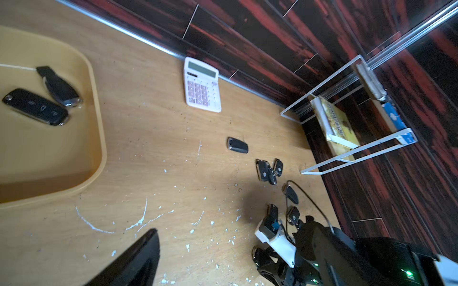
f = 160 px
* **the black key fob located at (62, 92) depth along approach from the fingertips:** 0.23 m
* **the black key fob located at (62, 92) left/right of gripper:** Left
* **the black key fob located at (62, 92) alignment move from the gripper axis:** Left by 0.30 m and up by 0.04 m
